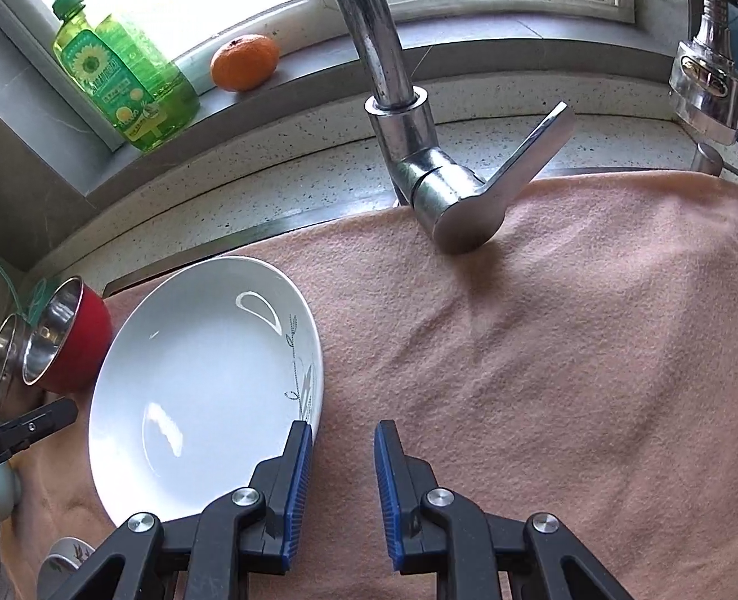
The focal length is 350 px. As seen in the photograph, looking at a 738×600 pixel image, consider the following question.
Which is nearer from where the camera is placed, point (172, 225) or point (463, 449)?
point (463, 449)

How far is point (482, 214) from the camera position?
0.541 ft

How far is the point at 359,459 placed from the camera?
0.148 m

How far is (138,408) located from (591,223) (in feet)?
0.986

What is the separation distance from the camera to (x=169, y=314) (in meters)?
0.201

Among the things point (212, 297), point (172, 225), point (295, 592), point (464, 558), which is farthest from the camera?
point (172, 225)

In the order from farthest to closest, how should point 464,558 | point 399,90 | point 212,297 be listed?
point 212,297 > point 399,90 > point 464,558

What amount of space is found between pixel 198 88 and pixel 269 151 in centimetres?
17.0

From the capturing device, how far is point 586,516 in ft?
0.346

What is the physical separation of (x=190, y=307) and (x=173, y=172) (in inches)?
9.66

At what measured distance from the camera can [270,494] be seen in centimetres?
7.3

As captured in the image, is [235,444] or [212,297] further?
[212,297]

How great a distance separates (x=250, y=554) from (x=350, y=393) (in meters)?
0.112

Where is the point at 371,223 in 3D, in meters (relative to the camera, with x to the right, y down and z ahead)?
(0.002, -0.048, 0.216)

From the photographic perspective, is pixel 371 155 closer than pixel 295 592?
No

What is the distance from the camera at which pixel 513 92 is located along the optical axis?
27.7cm

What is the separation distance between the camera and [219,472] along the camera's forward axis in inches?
6.08

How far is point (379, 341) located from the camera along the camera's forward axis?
17.6 centimetres

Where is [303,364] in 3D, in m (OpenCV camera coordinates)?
(-0.032, 0.032, 0.168)

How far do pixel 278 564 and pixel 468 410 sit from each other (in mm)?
110

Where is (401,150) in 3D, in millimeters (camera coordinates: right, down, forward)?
(20, -88, 192)

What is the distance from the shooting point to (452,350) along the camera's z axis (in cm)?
16.2

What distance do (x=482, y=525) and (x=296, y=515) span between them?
0.146ft
